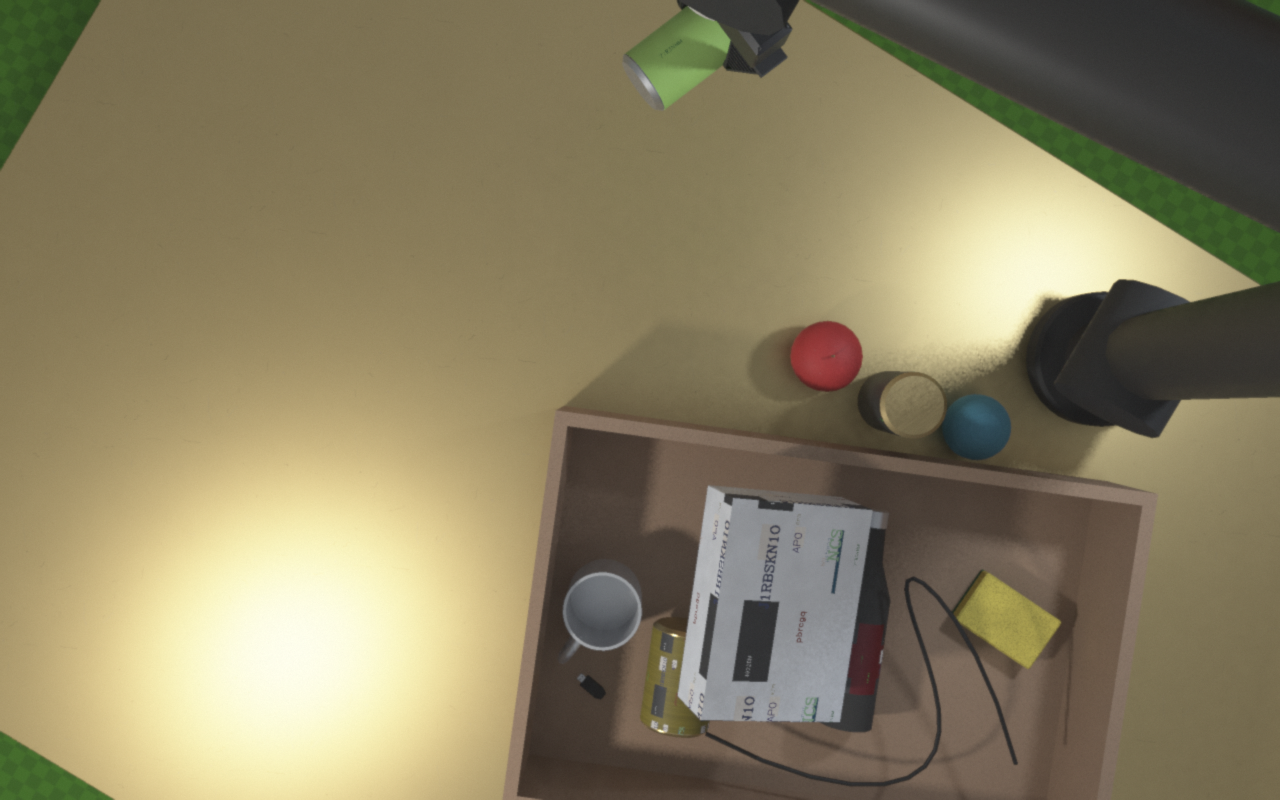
measured depth of the mug at (601, 607): 1.2 metres
range to the plug at (591, 686): 1.2 metres
the ball at (976, 427) depth: 1.1 metres
